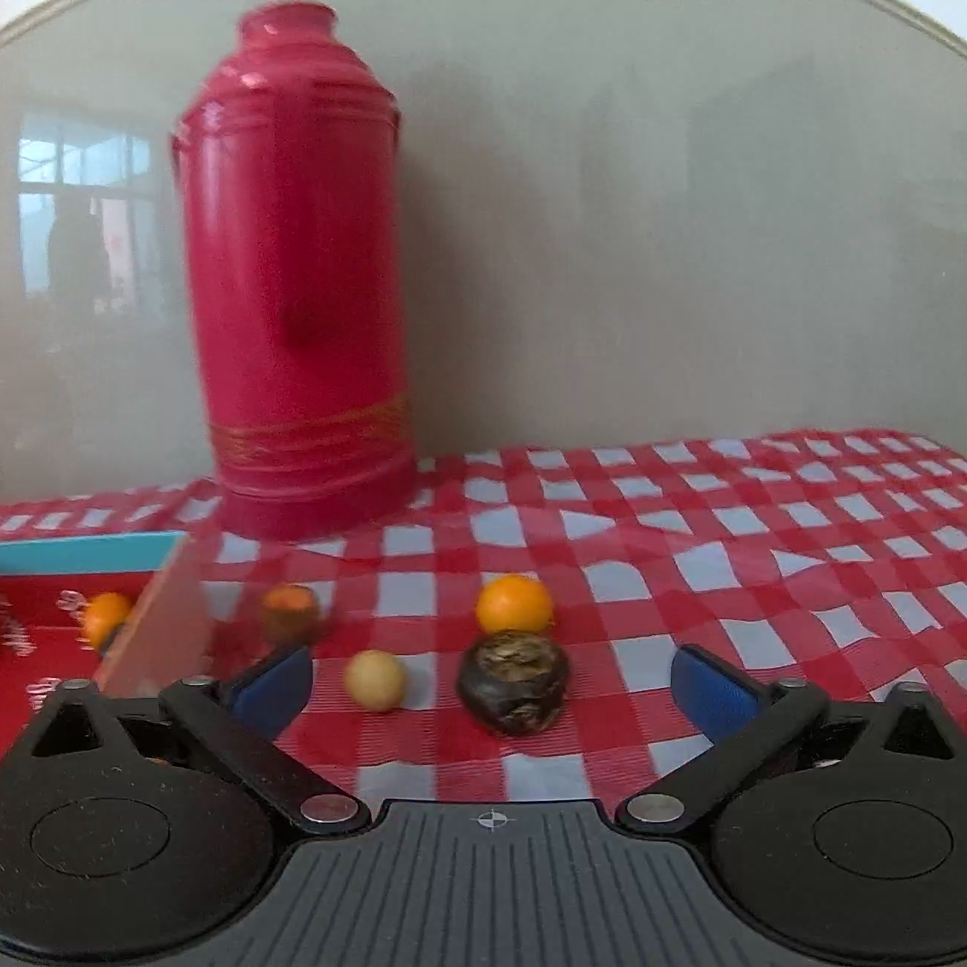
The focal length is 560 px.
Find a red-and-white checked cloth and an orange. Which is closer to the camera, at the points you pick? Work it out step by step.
Red-and-white checked cloth: at (863, 562), depth ≈ 28.8 cm
Orange: at (515, 602), depth ≈ 24.2 cm
Comparison: 24.2 < 28.8
Answer: orange
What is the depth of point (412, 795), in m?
0.179
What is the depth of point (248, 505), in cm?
33.7
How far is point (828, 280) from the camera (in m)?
0.449
